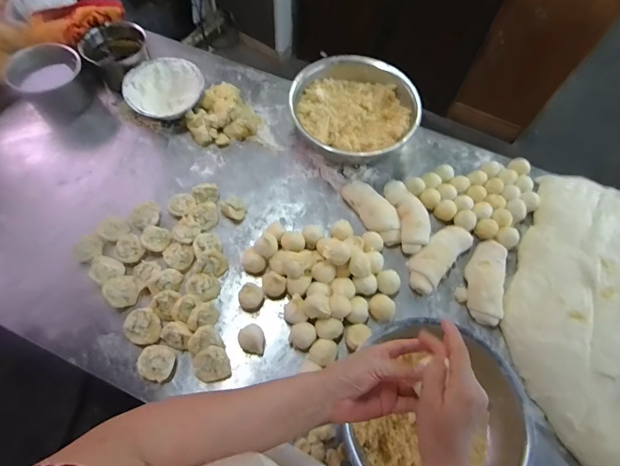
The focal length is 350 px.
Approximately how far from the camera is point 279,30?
2.115 metres

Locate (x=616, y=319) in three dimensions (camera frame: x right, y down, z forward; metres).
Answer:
(0.541, 0.152, 0.616)

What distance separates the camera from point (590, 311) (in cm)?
61.6

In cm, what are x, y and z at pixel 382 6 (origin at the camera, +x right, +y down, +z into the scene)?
(37.7, -117.8, 182.7)

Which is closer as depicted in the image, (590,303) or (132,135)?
(590,303)

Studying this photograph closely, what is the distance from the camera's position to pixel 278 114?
35.57 inches

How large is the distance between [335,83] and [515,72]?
1319 millimetres

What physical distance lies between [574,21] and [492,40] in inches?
12.05

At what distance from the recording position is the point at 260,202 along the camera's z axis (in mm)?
782

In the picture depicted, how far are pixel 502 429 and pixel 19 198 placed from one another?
996 millimetres

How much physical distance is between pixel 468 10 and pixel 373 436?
6.113 ft

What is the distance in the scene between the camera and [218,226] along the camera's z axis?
737 mm

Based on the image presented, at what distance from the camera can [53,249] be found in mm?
692

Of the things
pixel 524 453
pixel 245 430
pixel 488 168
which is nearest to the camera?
pixel 245 430

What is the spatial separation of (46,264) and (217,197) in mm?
353

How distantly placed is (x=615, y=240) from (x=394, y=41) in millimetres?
1653

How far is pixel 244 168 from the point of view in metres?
0.829

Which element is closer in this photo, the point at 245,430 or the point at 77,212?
the point at 245,430

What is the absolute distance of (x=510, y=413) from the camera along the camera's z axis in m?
0.534

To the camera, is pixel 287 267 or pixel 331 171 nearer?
pixel 287 267

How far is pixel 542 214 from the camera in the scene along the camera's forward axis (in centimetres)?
75.6

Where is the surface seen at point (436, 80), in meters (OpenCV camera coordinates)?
(0.692, -0.835, 1.922)

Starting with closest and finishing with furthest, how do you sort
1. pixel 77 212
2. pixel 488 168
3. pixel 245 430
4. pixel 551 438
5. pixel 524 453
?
pixel 245 430
pixel 524 453
pixel 551 438
pixel 77 212
pixel 488 168
